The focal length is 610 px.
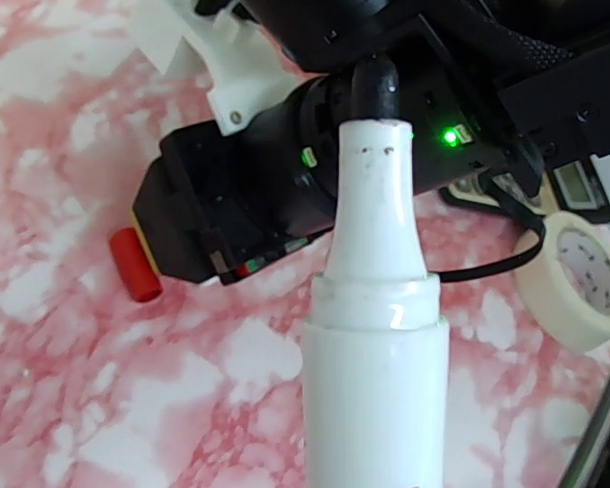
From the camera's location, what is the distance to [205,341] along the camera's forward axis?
1.029 ft

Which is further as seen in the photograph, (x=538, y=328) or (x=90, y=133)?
(x=538, y=328)

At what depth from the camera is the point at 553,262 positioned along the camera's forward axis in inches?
17.20

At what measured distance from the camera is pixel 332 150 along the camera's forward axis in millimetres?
216

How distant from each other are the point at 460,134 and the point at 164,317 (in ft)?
0.619

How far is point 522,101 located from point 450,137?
0.031 meters

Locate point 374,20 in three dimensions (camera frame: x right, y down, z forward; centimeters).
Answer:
(2.0, -6.7, 17.3)

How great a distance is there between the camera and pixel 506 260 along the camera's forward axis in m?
0.439

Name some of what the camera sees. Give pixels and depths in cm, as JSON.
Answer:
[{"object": "short red plastic pen cap", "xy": [134, 265], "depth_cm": 30.4}, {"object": "slim white plastic marker pen", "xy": [374, 378], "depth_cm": 5.4}]

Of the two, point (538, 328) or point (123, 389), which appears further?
point (538, 328)

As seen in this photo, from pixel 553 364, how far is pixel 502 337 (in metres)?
0.054

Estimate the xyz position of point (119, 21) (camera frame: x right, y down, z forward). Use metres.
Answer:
(-0.141, -0.165, 0.413)

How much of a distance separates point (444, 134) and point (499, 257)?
30.4cm

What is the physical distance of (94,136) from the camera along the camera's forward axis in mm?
350

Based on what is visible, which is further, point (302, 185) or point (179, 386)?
point (179, 386)

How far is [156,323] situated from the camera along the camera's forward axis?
30.6 cm

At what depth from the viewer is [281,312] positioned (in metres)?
0.346

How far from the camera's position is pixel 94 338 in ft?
0.938
